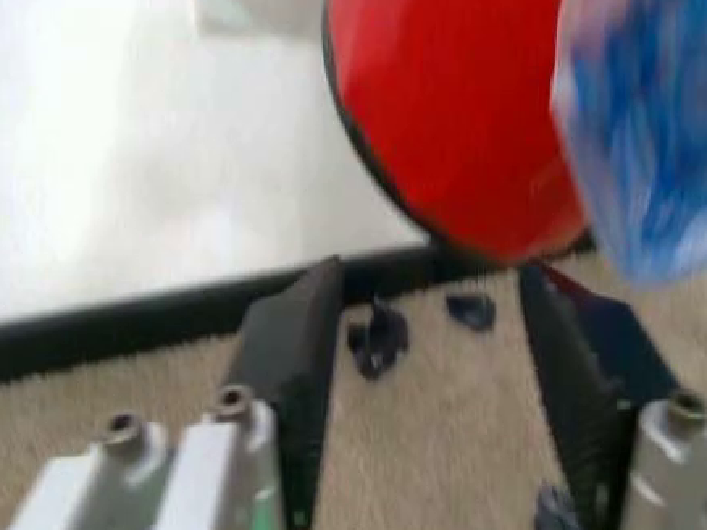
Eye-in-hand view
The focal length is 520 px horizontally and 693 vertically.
> What distance separates the spot at 183,296 from the camera?
517 mm
> Depth of the spot at 310,251 from the viewer?
540 mm
> Guess how far the spot at 96,404 is from the lens.
491 mm
> Which one is closer to the lens, the spot at 339,173 or the spot at 428,201, in this image?
the spot at 428,201
> please estimate depth for the spot at 184,197
471 mm
> What distance is the spot at 238,65 from the camera at?
431 mm
